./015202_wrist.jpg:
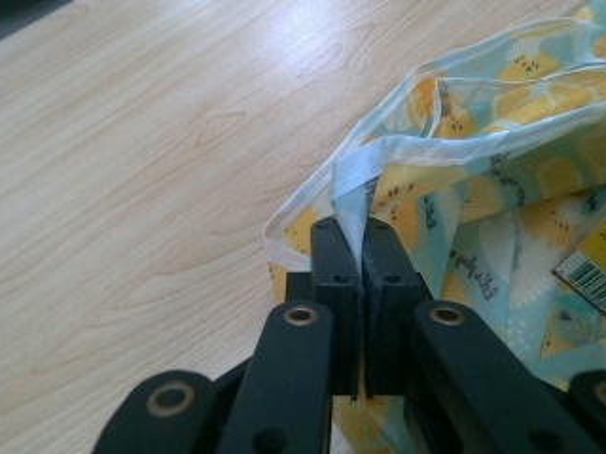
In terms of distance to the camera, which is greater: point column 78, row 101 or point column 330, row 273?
point column 78, row 101
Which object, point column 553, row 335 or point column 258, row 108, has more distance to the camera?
point column 258, row 108
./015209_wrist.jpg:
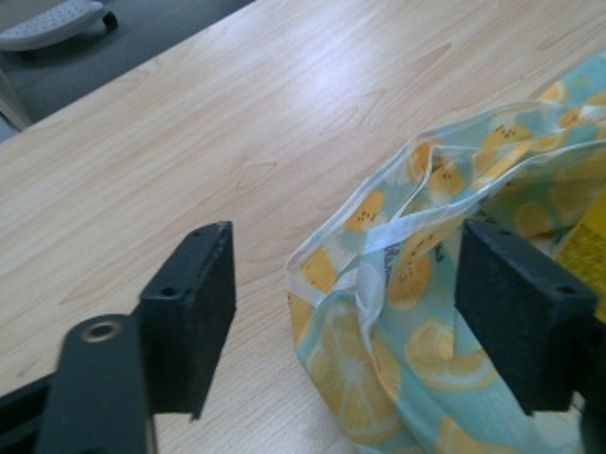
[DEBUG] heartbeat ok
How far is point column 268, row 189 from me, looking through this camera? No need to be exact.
264 mm
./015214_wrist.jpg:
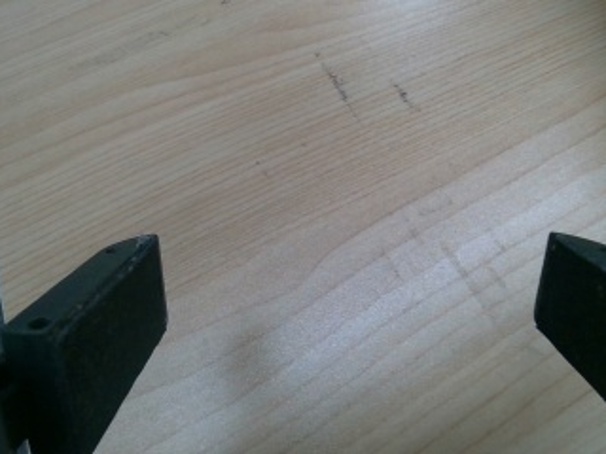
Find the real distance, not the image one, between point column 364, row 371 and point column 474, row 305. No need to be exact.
40 mm
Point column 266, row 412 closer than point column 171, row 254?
yes
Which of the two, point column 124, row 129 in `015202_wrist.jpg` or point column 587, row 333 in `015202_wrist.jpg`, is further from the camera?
point column 124, row 129 in `015202_wrist.jpg`
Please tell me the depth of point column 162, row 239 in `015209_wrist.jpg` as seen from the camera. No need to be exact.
256 mm
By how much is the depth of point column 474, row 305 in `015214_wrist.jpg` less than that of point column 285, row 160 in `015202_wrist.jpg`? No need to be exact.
78 mm
